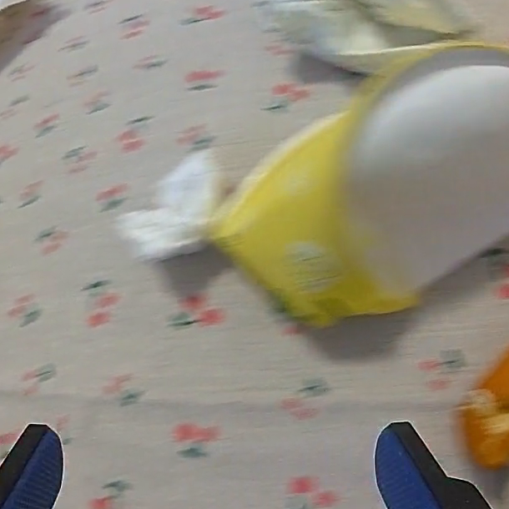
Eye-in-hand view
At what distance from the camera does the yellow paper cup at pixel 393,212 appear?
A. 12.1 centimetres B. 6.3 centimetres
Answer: A
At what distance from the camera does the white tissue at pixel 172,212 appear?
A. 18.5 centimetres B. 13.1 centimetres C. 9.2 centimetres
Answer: A
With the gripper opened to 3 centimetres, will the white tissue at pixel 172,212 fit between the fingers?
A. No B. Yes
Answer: A
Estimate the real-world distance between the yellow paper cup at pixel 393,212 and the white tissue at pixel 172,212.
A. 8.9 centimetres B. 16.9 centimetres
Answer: A
